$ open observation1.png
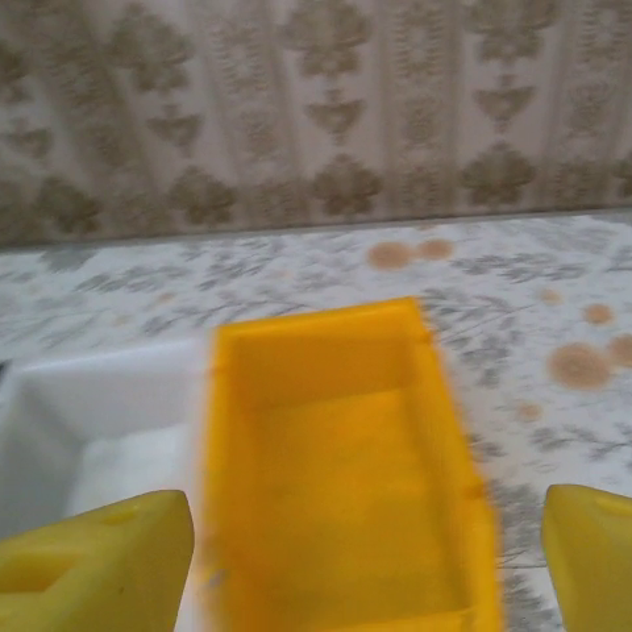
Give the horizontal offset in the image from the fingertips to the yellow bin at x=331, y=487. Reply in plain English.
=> Relative to the jaws, the side-to-side position of the yellow bin at x=331, y=487 is 1.7 centimetres left.
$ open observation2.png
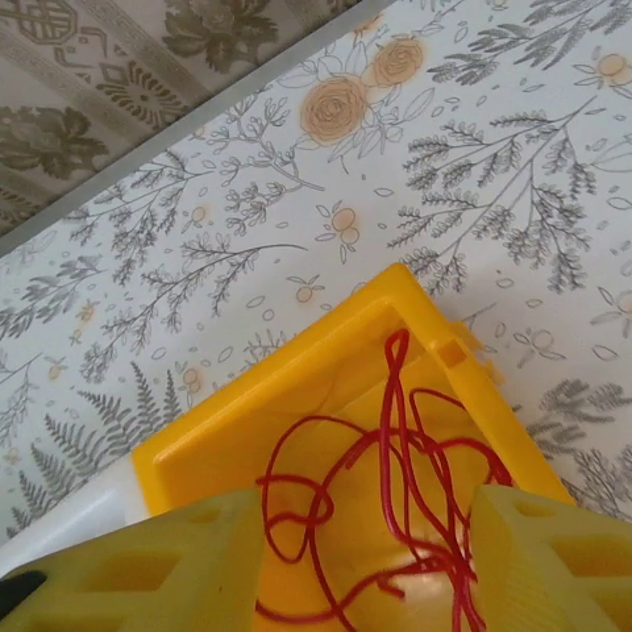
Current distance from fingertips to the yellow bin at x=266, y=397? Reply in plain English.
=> Distance from the claw tips to the yellow bin at x=266, y=397 is estimated at 8.6 centimetres.
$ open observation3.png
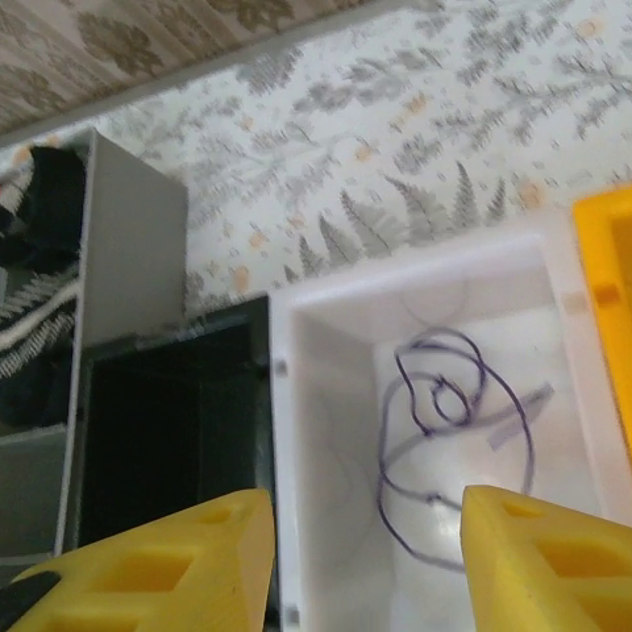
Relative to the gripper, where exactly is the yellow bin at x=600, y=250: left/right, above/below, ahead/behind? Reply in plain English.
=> The move that takes the tool tip to the yellow bin at x=600, y=250, in its own frame, is 7.4 centimetres right, 2.3 centimetres up and 8.3 centimetres forward.
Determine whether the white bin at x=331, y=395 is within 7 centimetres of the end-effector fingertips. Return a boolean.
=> False
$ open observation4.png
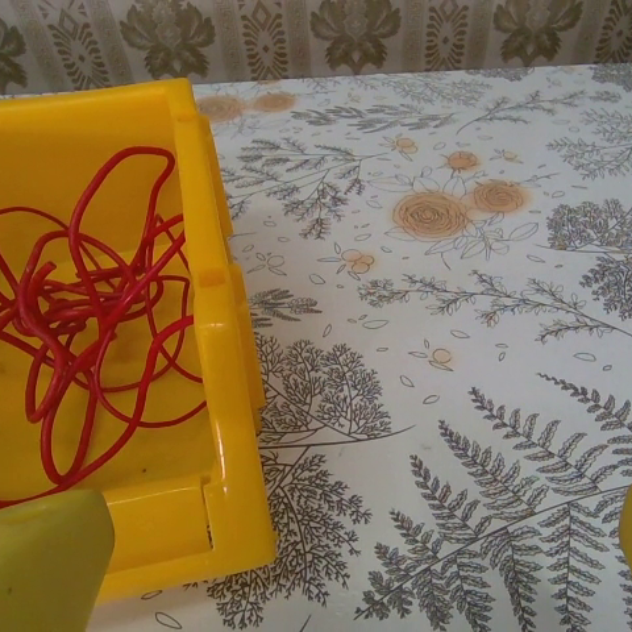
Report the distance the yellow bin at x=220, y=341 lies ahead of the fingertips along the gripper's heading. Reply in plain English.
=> For the fingertips to be even with the yellow bin at x=220, y=341, the arm must advance 4.1 centimetres.
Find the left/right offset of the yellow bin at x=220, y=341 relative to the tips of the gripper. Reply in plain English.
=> To line the gripper up with the yellow bin at x=220, y=341, it needs to move 3.5 centimetres left.
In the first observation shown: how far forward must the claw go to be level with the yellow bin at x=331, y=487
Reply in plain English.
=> Ignoring sideways offset, the yellow bin at x=331, y=487 is ahead of the fingertips along the gripper's axis by 16.2 centimetres.
